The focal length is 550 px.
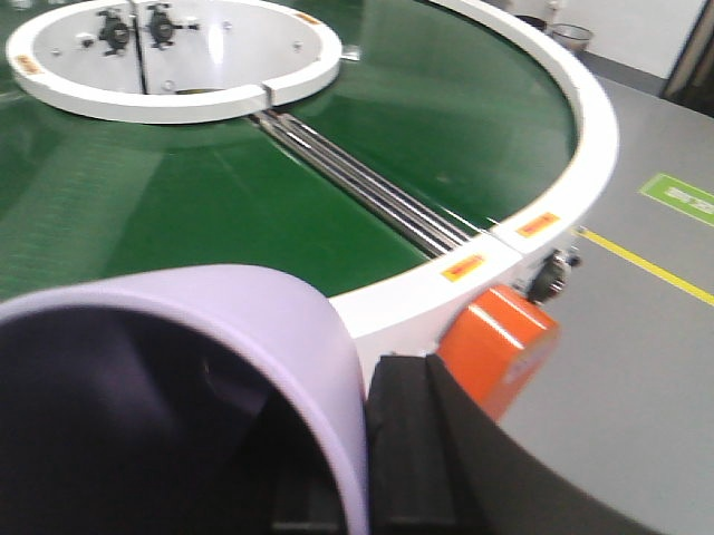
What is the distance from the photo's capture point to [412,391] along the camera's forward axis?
102mm

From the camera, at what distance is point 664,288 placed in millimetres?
1928

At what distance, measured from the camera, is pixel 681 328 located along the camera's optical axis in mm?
1796

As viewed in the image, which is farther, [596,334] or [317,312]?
[596,334]

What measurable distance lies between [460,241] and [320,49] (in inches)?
24.90

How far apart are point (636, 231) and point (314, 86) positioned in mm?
1617

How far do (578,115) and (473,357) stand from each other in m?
0.67

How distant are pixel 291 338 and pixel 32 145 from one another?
89.2cm

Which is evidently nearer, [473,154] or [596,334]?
[473,154]

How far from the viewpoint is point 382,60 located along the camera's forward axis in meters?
1.26

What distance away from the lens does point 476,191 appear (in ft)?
2.86

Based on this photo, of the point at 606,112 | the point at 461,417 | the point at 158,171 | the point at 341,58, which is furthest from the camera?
the point at 341,58

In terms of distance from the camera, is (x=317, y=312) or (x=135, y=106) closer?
(x=317, y=312)

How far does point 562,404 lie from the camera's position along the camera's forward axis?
1.52 metres

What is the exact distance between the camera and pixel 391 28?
1437 millimetres

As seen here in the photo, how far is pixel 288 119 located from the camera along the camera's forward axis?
39.04 inches

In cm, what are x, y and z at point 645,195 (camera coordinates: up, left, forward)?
(23.1, -122.2, 236.5)

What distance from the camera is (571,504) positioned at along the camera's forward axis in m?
0.07

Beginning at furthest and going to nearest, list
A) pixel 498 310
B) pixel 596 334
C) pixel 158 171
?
pixel 596 334 → pixel 158 171 → pixel 498 310

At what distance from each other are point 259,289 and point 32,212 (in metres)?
0.72

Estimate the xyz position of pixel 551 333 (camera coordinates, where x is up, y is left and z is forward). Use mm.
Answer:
(-97, -224, 640)

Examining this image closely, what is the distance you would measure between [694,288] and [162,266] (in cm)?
191.6

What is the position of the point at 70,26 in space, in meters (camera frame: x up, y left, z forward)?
(0.474, 0.604, 1.179)
